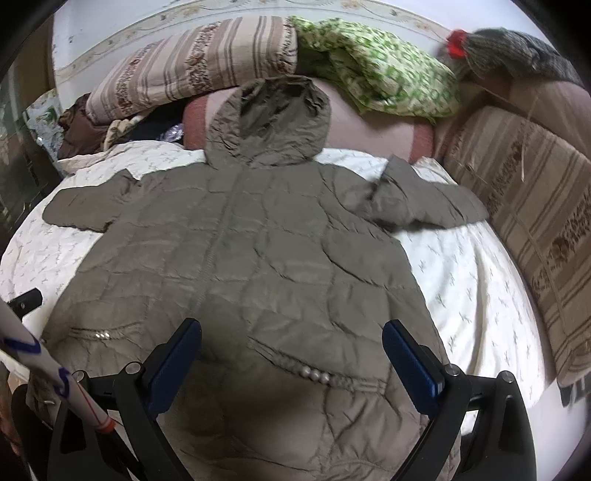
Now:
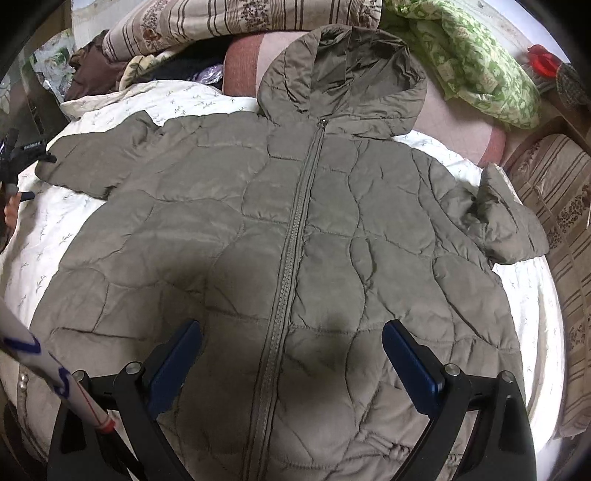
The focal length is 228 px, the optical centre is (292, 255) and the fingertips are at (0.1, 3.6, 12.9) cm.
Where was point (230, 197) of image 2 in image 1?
[181, 219]
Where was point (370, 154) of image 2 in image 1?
[282, 176]
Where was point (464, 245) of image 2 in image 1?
[352, 221]
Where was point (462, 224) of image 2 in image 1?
[355, 208]
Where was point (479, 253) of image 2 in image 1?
[369, 225]
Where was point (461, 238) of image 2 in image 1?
[349, 217]
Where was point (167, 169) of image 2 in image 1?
[144, 207]
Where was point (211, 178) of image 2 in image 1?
[171, 210]
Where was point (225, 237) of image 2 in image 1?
[177, 241]
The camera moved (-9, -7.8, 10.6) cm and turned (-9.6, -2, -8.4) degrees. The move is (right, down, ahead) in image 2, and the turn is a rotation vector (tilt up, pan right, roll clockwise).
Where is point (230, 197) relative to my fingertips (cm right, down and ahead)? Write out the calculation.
Same point in image 1: (181, 219)
Lens distortion: too large to triangulate
Estimated depth ≈ 21.6 cm
Right of the camera ≈ -6.2 cm
Down from the camera ≈ -5.8 cm
From the fingertips = (right, down, depth) - fingertips = (-6.2, -5.8, 21.6) - (0.1, 3.6, 12.9) = (-6.3, -9.4, 8.7) cm
If I closed now, would that point be between the fingertips? no
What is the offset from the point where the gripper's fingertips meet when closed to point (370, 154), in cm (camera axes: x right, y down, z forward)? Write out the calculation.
Same point in image 1: (282, 176)
Lens distortion: too large to triangulate
Estimated depth ≈ 29.2 cm
Right of the camera ≈ 11.3 cm
Down from the camera ≈ -14.6 cm
From the fingertips = (right, down, depth) - fingertips = (11.3, -14.6, 29.2) - (0.1, 3.6, 12.9) = (11.2, -18.2, 16.3) cm
If I closed now, would that point be between the fingertips? no
